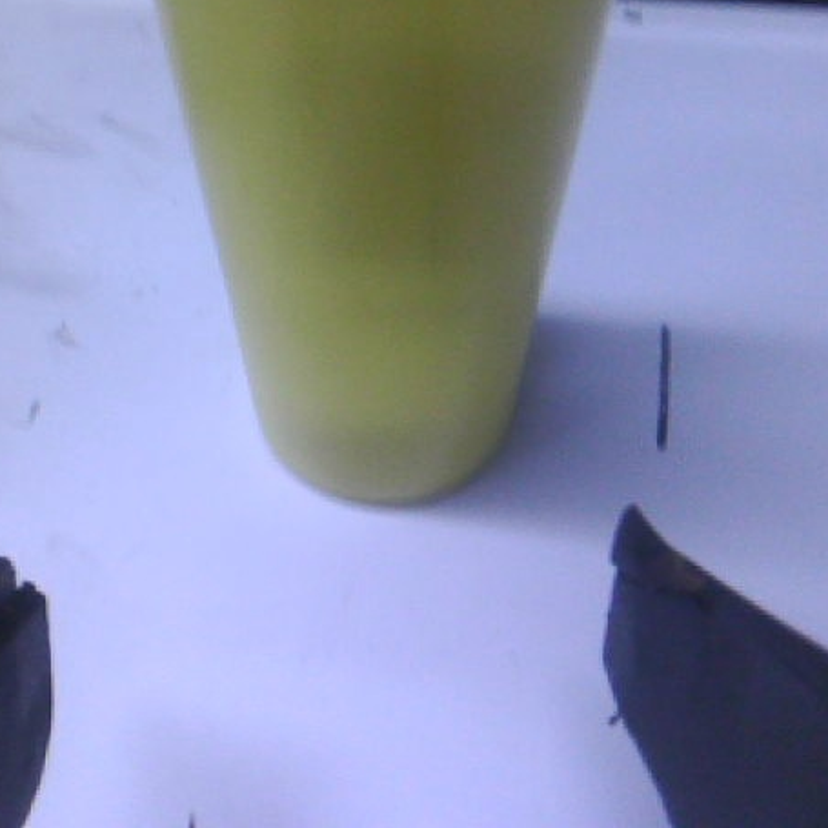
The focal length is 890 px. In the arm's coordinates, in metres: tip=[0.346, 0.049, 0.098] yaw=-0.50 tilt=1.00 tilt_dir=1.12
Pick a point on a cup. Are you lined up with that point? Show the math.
Cup: at (386, 104)
Where the gripper would land if lowered vertically: (359, 763)
Error right in the picture ≈ 0.012 m
Error up in the picture ≈ 0.050 m
Picture right, in the arm's axes = (cos(yaw), sin(yaw)) = (cos(-0.50), sin(-0.50)) = (0.878, -0.479)
Picture up, in the arm's axes = (-sin(yaw), cos(yaw)) = (0.479, 0.878)
Move = error right * picture right + error up * picture up = 0.012 * (0.878, -0.479) + 0.050 * (0.479, 0.878) = (0.034, 0.038) m
Target = tip + move = (0.346, 0.049) + (0.034, 0.038) = (0.380, 0.087) m
Length of the move = sqrt(0.034^2 + 0.038^2) = 0.051 m
Lined up (within 0.02 m)? 0.051 >= 0.02, so no
